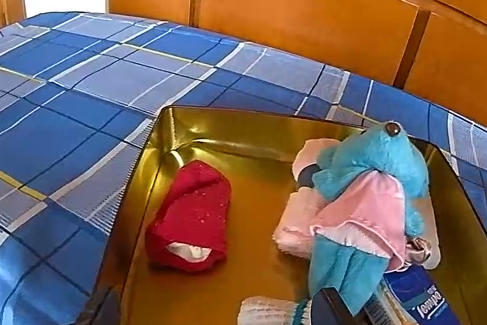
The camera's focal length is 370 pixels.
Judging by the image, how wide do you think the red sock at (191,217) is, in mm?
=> 51 millimeters
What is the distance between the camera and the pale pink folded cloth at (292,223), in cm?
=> 24.7 centimeters
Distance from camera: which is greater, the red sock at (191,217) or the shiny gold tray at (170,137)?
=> the shiny gold tray
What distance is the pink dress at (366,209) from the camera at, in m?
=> 0.209 meters
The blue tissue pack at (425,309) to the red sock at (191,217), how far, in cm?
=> 17.1 centimeters
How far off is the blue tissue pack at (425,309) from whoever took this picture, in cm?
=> 20.3 centimeters
